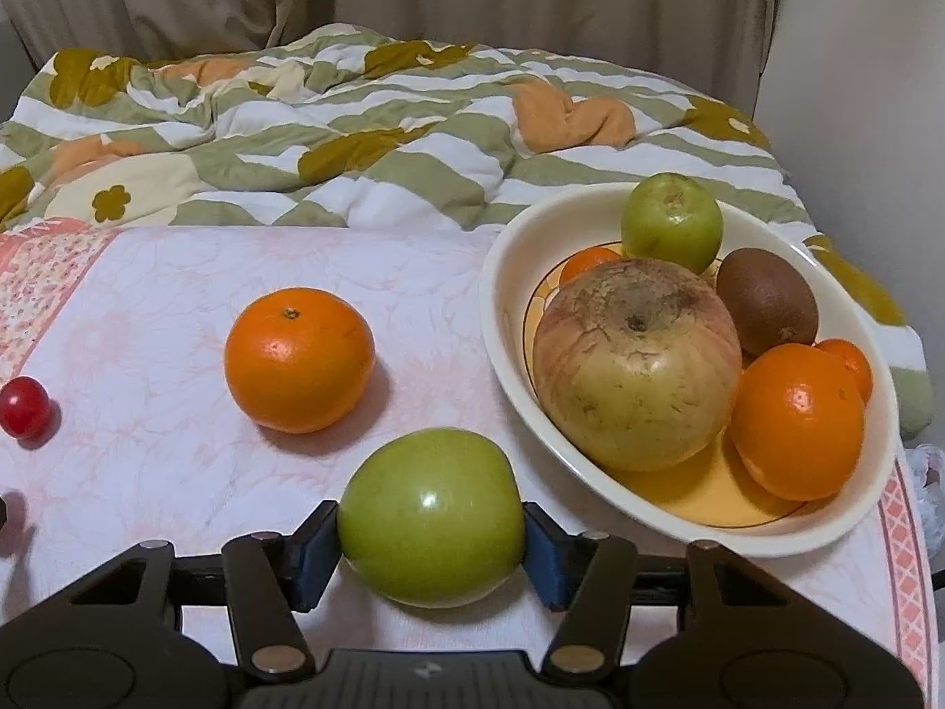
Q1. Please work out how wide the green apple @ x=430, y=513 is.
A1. 4.8 cm

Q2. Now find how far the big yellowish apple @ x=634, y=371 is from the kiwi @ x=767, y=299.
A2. 10.7 cm

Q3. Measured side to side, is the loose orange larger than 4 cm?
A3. yes

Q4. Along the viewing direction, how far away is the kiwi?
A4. 18.2 cm

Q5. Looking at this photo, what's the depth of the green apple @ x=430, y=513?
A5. 11.6 cm

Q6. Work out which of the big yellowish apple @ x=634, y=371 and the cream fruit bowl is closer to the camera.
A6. the big yellowish apple

